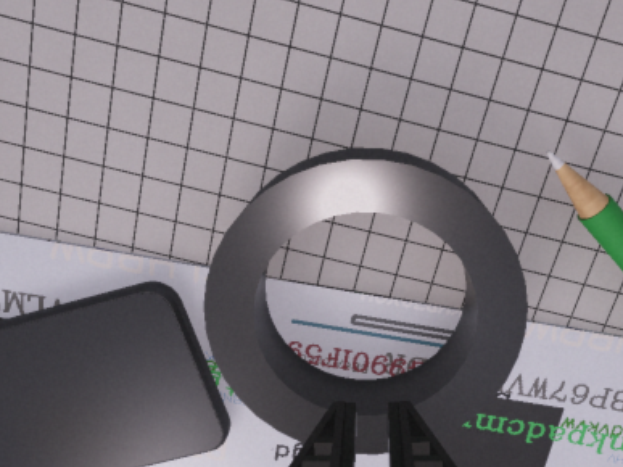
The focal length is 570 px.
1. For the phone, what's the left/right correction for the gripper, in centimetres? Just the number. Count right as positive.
-13.2
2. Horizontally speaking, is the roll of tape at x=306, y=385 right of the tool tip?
No.
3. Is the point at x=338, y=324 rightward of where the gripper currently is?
No.
